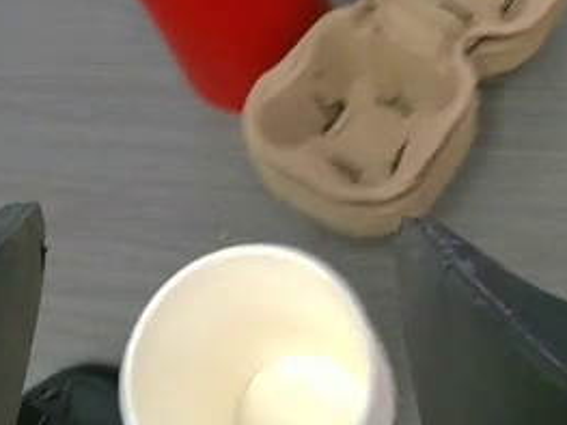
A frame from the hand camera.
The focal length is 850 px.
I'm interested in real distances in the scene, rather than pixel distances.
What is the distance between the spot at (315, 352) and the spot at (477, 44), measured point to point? Approx. 7.1 in.
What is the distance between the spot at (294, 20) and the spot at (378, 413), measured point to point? Approx. 9.9 in.
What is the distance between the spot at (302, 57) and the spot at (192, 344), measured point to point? Approx. 7.2 in.
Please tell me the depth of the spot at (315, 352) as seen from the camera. Approx. 14.4 in.
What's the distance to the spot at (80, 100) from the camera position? Approx. 22.0 in.
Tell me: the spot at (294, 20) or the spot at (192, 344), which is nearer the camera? The spot at (192, 344).
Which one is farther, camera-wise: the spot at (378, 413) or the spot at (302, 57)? The spot at (302, 57).
